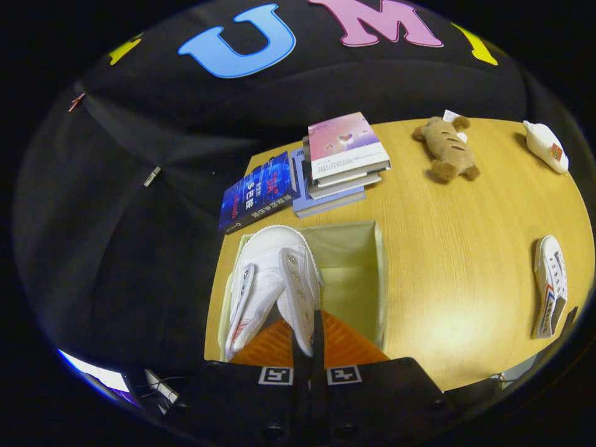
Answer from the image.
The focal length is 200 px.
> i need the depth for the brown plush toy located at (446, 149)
328 millimetres
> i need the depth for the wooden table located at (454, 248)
289 millimetres
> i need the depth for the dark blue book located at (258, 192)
532 millimetres
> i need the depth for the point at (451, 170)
317 millimetres
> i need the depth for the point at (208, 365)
63 millimetres
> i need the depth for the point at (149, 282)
650 millimetres
